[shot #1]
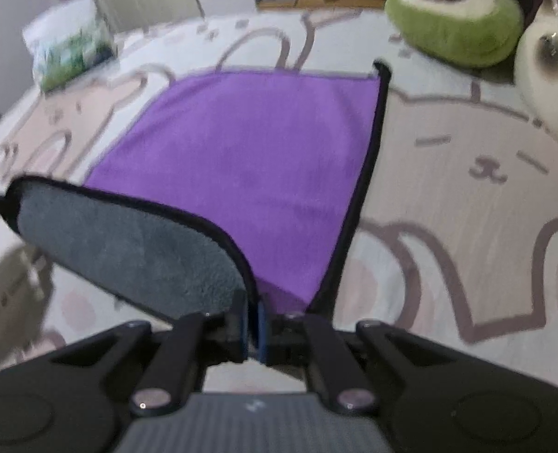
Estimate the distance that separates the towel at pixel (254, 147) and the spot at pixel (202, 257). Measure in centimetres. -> 17.8 centimetres
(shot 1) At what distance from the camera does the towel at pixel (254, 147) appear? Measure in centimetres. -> 31.6 centimetres
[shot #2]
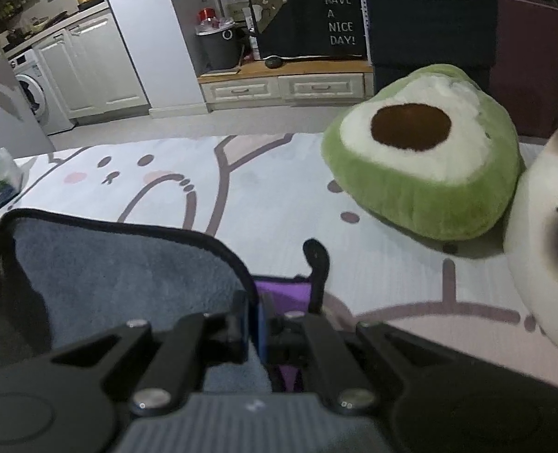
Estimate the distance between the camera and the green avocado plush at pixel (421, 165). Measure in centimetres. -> 22.7 centimetres
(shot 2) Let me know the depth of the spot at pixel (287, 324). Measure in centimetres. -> 10.1 centimetres
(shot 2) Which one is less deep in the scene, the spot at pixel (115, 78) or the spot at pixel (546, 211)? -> the spot at pixel (546, 211)
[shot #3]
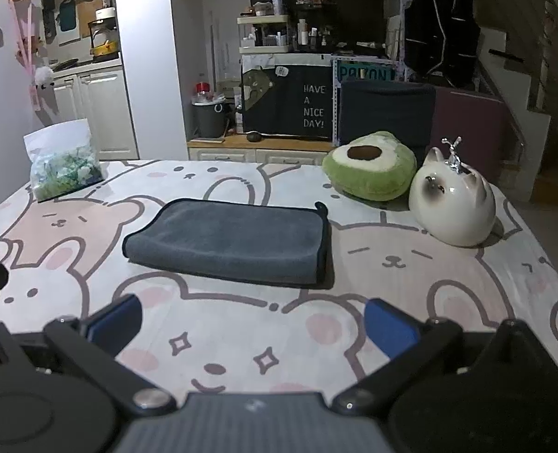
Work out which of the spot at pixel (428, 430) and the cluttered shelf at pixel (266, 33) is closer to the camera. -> the spot at pixel (428, 430)
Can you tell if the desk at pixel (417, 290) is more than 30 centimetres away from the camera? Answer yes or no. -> yes
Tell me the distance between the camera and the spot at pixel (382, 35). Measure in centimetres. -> 212.1 centimetres
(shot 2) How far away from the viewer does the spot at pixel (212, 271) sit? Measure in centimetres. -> 16.5 centimetres
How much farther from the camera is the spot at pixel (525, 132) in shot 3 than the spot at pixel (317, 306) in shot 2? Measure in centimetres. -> 162.9 centimetres
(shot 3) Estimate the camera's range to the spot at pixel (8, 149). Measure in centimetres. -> 93.3 centimetres
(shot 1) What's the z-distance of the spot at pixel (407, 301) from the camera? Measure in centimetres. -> 21.1 centimetres
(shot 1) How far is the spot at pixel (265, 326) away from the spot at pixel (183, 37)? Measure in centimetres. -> 60.0 centimetres
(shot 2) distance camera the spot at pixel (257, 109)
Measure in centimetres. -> 202.9 centimetres
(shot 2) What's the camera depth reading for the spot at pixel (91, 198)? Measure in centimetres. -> 40.8 centimetres
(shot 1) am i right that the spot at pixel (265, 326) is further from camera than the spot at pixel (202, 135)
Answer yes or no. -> no
